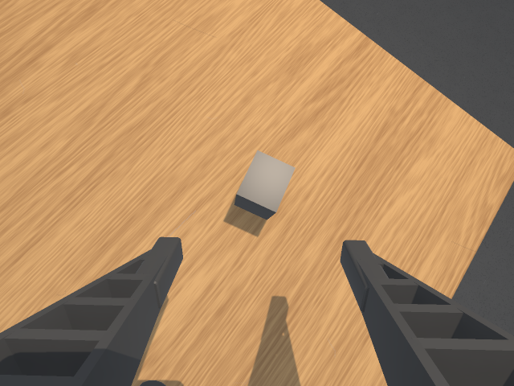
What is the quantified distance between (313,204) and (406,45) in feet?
4.654

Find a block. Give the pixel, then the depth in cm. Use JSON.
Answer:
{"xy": [263, 186], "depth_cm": 16.4}

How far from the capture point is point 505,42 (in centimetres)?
133.0

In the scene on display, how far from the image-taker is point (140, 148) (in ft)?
0.644

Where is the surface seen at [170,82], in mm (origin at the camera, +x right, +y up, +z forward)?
(-68, 87, 211)

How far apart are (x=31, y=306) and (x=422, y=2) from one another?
180.9 cm

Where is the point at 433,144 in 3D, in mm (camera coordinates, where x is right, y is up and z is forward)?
(149, 41, 228)

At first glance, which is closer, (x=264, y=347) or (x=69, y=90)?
(x=264, y=347)

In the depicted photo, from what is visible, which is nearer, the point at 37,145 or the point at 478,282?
the point at 37,145

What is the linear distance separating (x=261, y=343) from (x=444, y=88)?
1.460 m

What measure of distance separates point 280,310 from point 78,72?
0.229 m

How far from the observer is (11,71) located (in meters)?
0.198

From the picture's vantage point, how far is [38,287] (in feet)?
0.553

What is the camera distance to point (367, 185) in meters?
0.212

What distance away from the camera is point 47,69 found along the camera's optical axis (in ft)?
0.660

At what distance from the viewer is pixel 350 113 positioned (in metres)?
0.225

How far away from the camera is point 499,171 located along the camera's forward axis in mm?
229

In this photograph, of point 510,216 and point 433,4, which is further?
point 433,4
